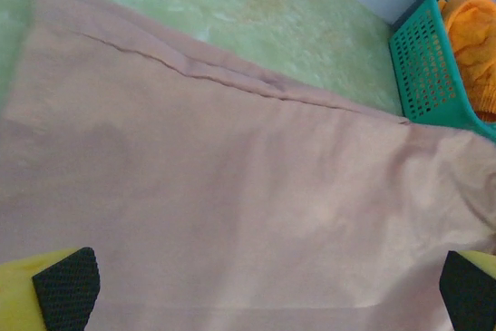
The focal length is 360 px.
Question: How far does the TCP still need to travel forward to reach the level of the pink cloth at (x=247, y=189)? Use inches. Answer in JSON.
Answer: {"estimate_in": 7}

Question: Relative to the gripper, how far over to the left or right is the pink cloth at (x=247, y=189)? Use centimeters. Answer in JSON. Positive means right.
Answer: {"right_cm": -2}

